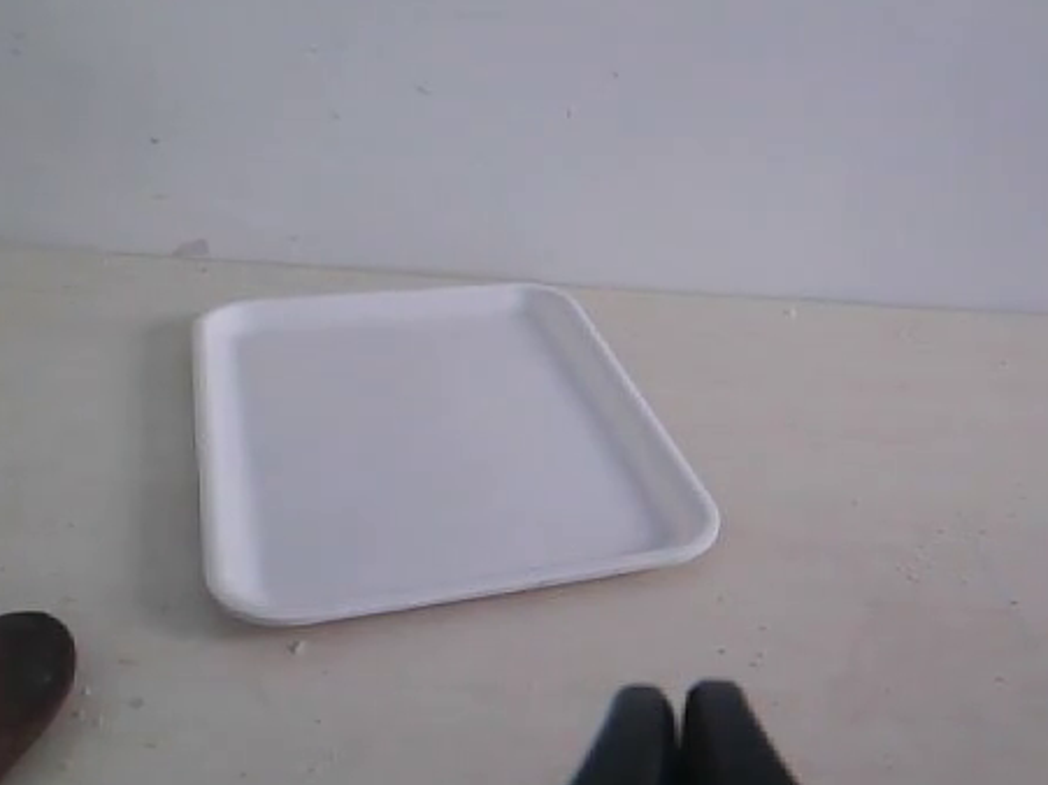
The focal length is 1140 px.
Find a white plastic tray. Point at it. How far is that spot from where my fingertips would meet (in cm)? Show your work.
Where the fingertips would meet: pixel (681, 765), depth ≈ 12.0 cm
White plastic tray: pixel (442, 444), depth ≈ 51.7 cm
Ahead = object depth − fingertip depth = 51.7 − 12.0 = 39.7 cm
Right of the fingertips ≈ -11.0 cm
Down from the fingertips ≈ -4.0 cm
Straight-line distance = √(ahead² + right² + down²) = √(39.7² + (-11.0)² + (-4.0)²) = 41.4 cm
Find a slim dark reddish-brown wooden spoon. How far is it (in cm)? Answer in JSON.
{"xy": [12, 660], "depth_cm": 35.8}
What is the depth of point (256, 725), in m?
0.366
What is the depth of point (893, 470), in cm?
53.6
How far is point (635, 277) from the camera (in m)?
0.678
